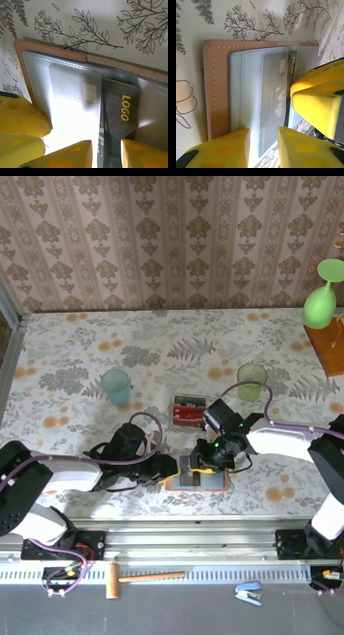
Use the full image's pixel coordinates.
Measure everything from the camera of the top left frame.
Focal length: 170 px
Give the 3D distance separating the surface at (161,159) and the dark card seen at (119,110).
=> 30 millimetres
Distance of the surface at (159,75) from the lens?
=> 67 millimetres
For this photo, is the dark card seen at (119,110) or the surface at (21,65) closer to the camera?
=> the dark card seen at (119,110)
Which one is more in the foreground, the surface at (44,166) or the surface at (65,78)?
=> the surface at (44,166)
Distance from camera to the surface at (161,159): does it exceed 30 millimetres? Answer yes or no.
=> yes
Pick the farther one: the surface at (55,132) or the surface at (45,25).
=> the surface at (55,132)
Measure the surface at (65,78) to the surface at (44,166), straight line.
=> 50 millimetres
